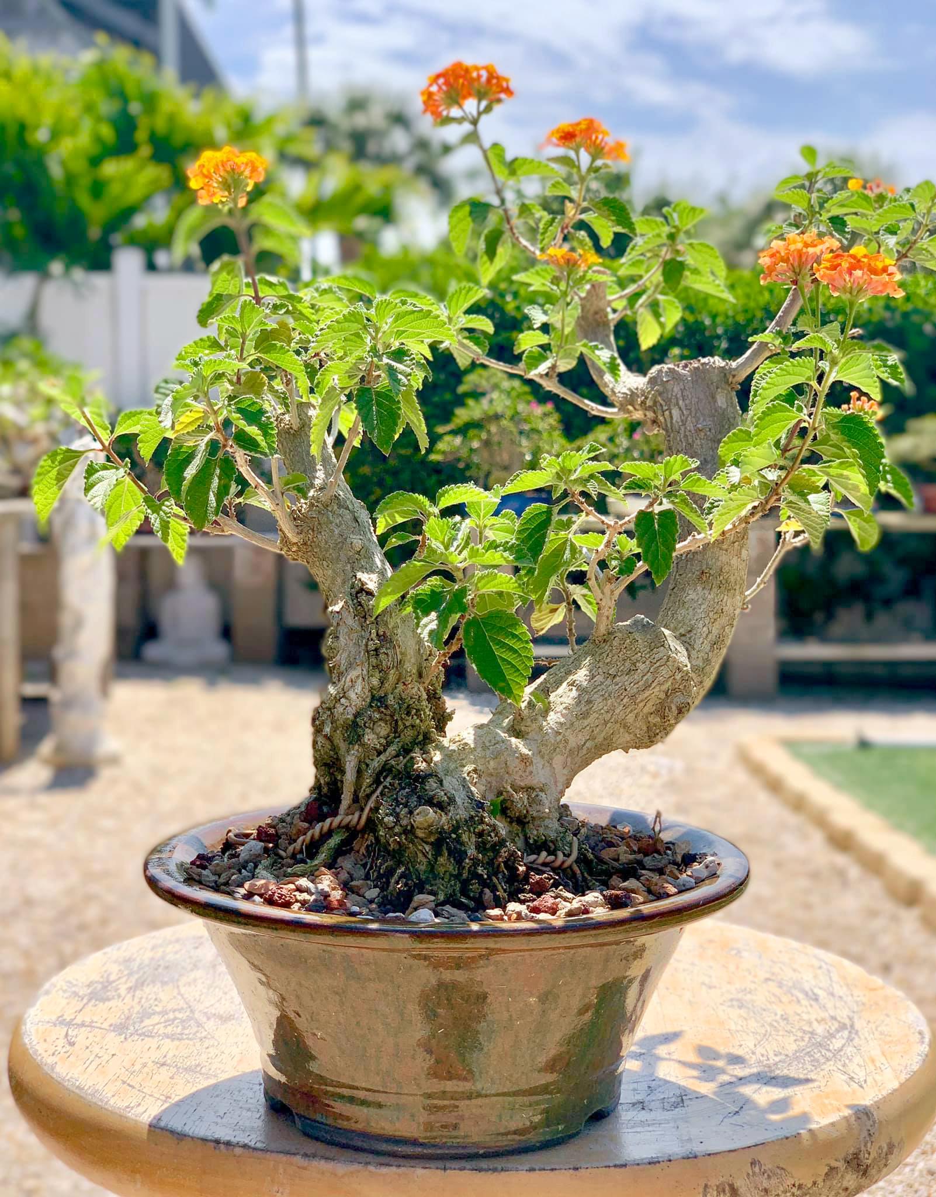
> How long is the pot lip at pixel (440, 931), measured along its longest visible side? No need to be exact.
11 inches
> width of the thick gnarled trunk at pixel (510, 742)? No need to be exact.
9 inches
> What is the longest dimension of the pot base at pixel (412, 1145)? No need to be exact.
7 inches
